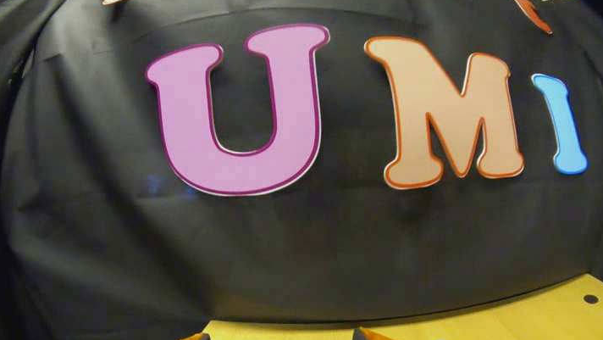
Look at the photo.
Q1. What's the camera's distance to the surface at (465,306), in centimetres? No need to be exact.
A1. 42cm.

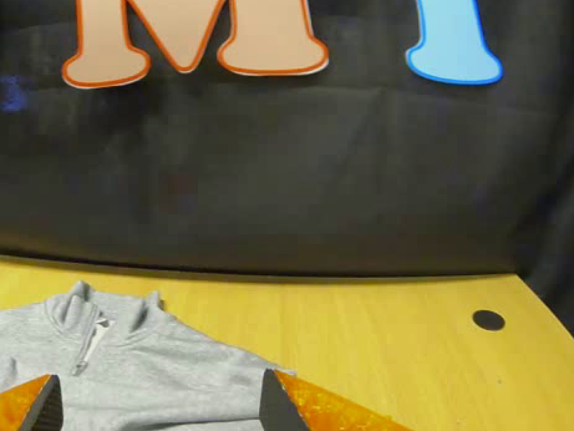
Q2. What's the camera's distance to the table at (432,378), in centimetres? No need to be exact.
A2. 43cm.

